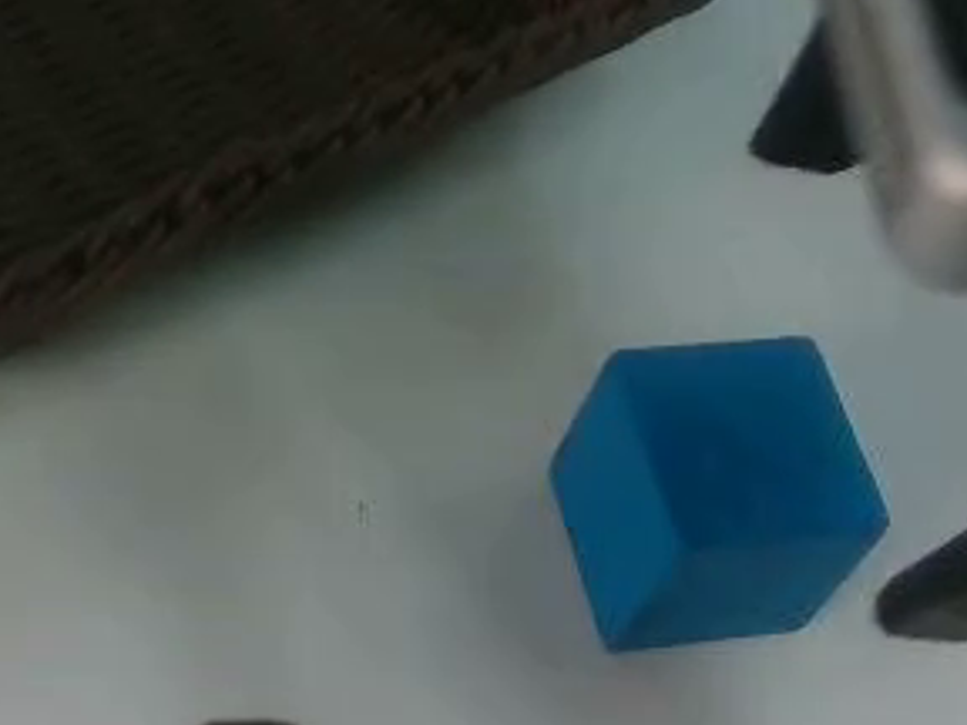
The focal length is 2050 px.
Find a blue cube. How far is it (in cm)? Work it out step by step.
Location: (716, 491)
Edges: (560, 510), (870, 470)
Span in pixels = √((870 − 560)² + (510 − 470)²) = 313 px
True span ≈ 6.9 cm
Distance = focal length × true span ÷ span in pixels = 2050 × 6.9 ÷ 313 = 45.2 cm
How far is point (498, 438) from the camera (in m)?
0.49
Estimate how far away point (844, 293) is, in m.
0.54
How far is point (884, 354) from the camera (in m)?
0.53
